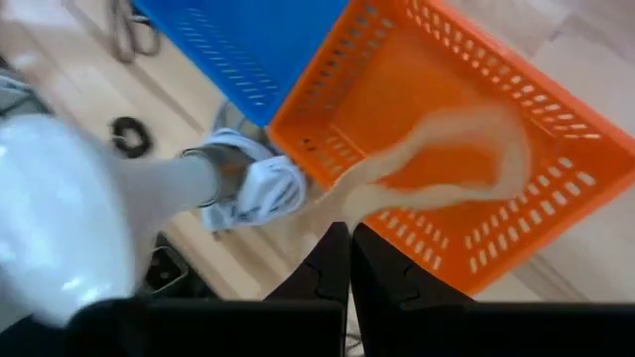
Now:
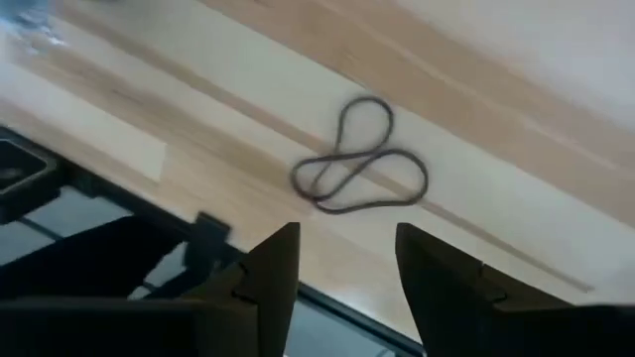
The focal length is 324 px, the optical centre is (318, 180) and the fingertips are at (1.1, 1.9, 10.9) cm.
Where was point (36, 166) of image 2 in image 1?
[176, 272]
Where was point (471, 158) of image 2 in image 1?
out of view
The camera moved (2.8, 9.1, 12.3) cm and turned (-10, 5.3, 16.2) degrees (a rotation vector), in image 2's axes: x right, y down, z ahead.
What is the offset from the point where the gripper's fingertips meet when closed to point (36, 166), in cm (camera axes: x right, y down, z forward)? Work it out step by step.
Match in image 1: (176, 272)
Lens distortion: small
With the camera's turn undone = (176, 272) rotated by (10, -5.3, -16.2) degrees = (170, 256)
Disparity in x = 170 − 36 = 134 px
Pixels from centre = 170 − 318 = -148 px
Depth = (focal length × move right − pixels from centre × move ahead) / disparity = (324 × 2.8 − (-148) × 12.3) / 134 = (907.2 − (-1820.4)) / 134 = 2727.6 / 134 = 20.4 cm
Right of the camera ≈ -18.0 cm
Down from the camera ≈ -0.9 cm
From the fingertips = (right, down, depth) − fingertips = (-18.0, -0.9, 20.4) − (1.1, 1.9, 10.9) = (-19.1, -2.8, 9.5) cm
Between the fingers? no
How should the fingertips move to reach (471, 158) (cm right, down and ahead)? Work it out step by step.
Match in image 1: out of view, so can't triangulate
Depth by eye ≈ 16.1 cm
Right of the camera = (x − centre x) × depth / focal length = (471 − 318) × 16.1 / 324 = 7.6 cm
Down from the camera = (y − centre y) × depth / focal length = (158 − 180) × 16.1 / 324 = -1.1 cm
From the fingertips = (right, down, depth) − fingertips = (7.6, -1.1, 16.1) − (1.1, 1.9, 10.9) = (6.5, -3.0, 5.2) cm
Between the fingers? no
